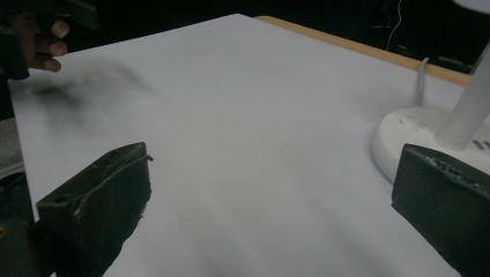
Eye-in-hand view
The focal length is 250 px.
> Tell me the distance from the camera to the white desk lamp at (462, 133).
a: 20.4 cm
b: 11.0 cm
a: 20.4 cm
